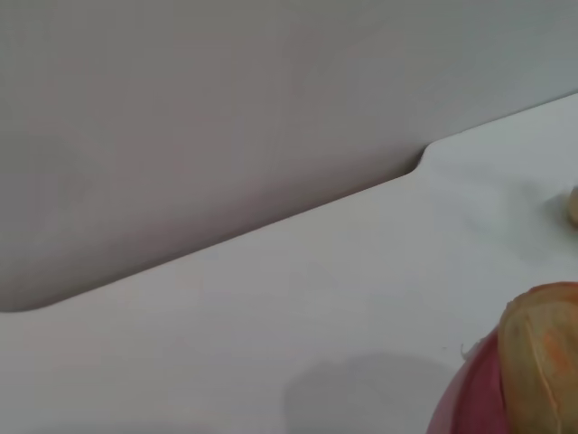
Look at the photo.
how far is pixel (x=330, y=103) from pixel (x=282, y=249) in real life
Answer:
4.2 in
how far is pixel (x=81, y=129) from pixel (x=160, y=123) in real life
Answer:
1.7 in
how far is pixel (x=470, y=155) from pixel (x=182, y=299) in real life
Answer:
12.0 in
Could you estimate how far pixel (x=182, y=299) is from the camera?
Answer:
13.1 in
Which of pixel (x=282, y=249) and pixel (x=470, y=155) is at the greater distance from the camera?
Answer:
pixel (x=470, y=155)
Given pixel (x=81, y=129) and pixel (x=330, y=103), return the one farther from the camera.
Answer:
pixel (x=330, y=103)
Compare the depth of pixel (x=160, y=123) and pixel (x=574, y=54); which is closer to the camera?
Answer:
pixel (x=160, y=123)
